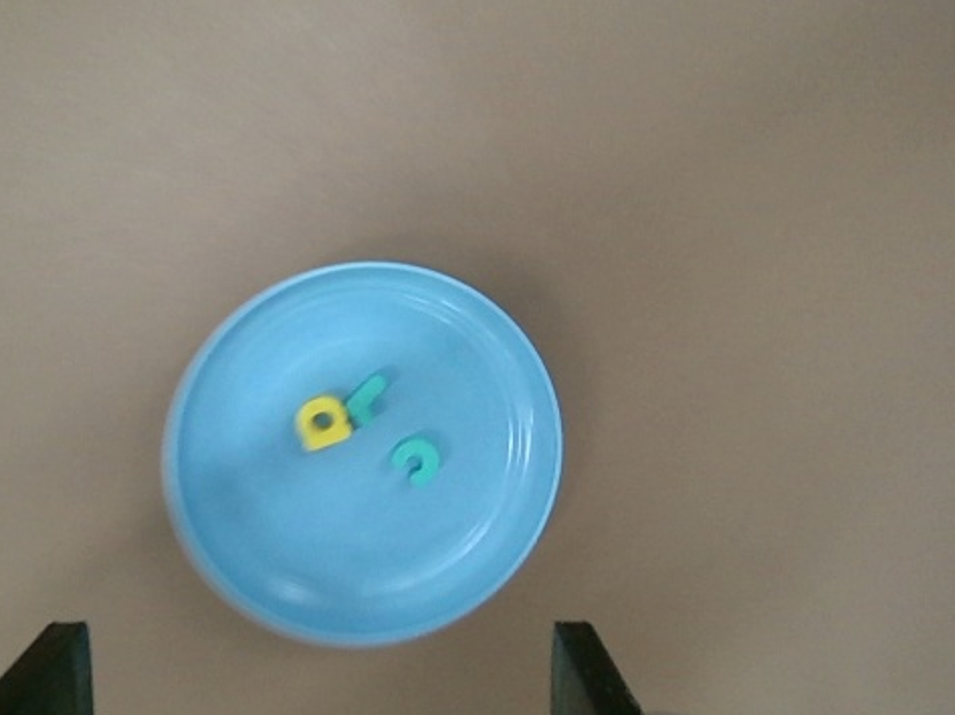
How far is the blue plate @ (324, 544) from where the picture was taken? The camera is 41.0 cm from the blue plate @ (324, 544).
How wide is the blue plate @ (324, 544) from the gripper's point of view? Something like 19.8 cm.
